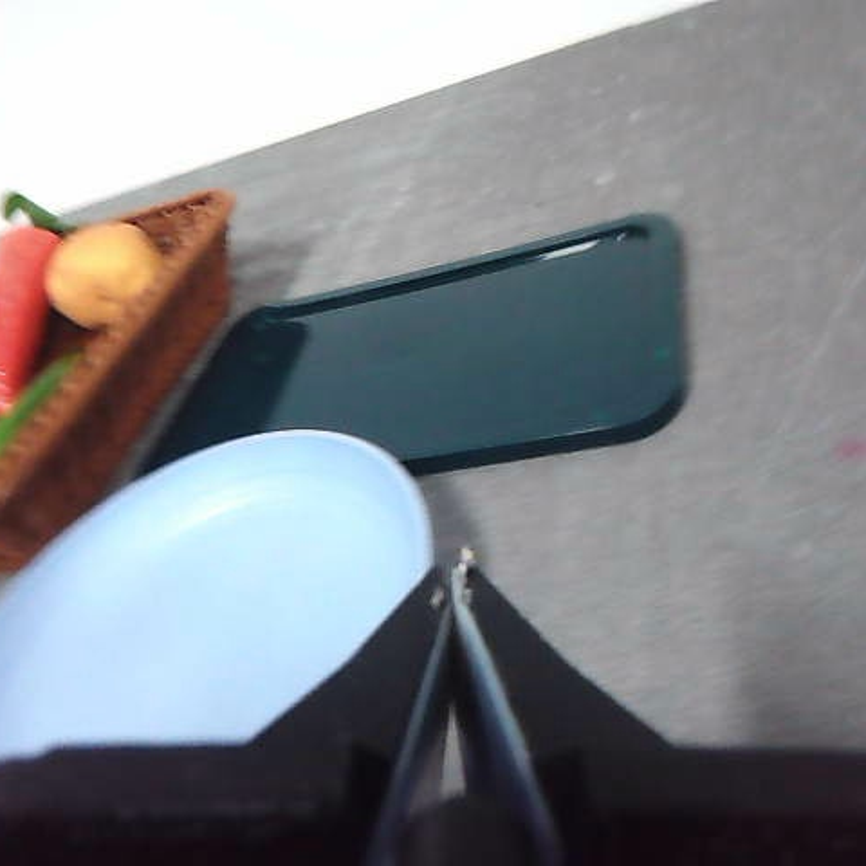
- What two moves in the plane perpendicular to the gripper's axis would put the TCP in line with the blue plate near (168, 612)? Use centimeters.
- Move the gripper 11.4 centimeters to the left and 11.4 centimeters down.
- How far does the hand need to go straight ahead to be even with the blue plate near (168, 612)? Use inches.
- Estimated 6.8 inches.
